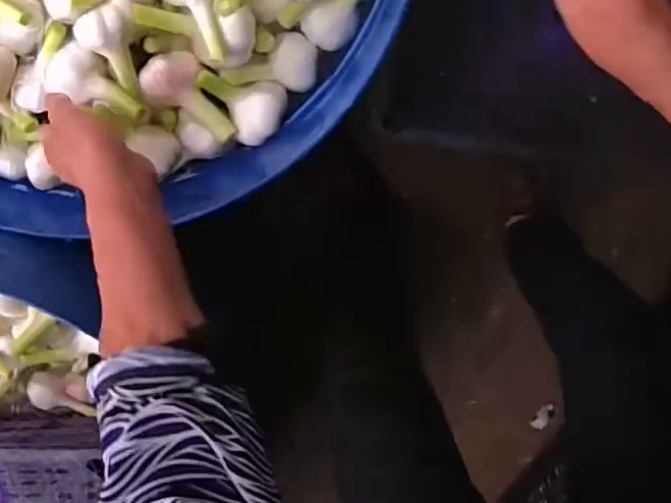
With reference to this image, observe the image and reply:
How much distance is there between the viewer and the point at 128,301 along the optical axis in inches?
14.16

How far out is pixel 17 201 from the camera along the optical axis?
1.792ft

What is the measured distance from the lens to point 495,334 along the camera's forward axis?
1109mm

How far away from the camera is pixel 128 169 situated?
40.3 centimetres

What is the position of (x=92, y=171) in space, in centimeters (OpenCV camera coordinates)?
(-16.2, -5.0, 39.2)

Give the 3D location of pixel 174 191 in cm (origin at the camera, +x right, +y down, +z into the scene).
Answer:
(-14.1, -5.0, 53.5)

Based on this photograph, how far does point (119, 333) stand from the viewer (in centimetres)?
34.8

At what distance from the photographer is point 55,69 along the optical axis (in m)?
0.47

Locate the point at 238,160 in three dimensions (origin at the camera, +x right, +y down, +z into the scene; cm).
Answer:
(-8.4, -7.8, 53.2)

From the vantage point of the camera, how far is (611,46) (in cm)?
28.6

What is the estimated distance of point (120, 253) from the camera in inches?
14.64

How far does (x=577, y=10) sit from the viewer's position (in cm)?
28.3
